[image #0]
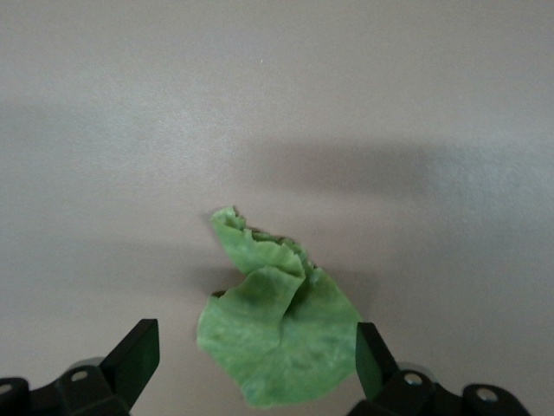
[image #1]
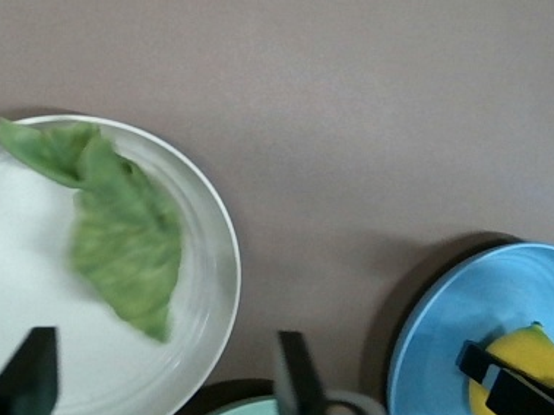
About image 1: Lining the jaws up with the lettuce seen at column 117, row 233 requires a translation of 3 cm left and 1 cm up.
